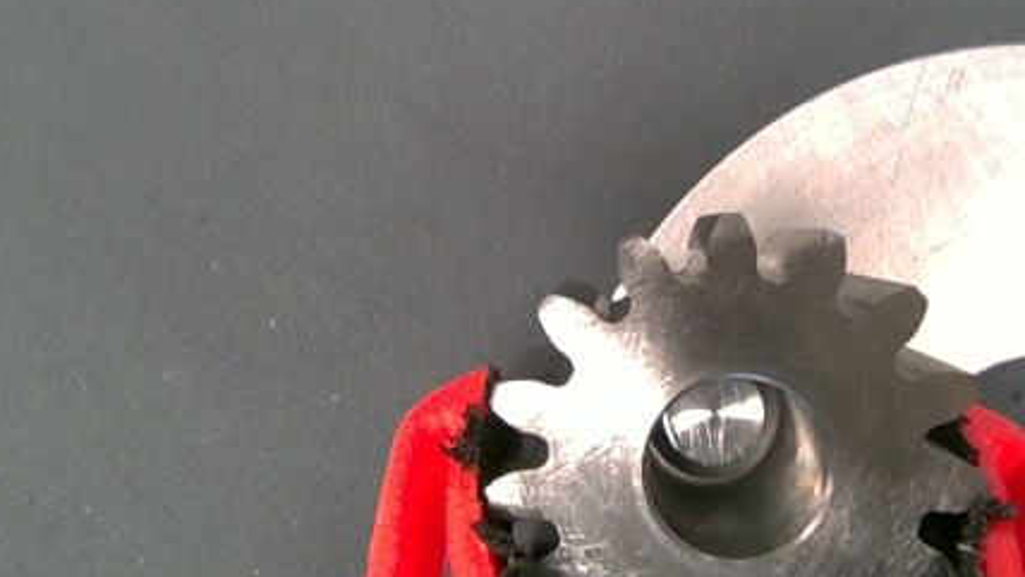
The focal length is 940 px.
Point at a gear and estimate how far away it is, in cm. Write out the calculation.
Position in the image: (738, 480)
Edges: (552, 573), (929, 359)
Apparent size = √((929 - 552)² + (573 - 359)²) = 434 px
Actual size ≈ 3.6 cm
Depth = focal length × actual size / apparent size = 940 × 3.6 / 434 = 7.8 cm
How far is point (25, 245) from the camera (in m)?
0.12
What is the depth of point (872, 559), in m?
0.07
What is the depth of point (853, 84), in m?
0.12
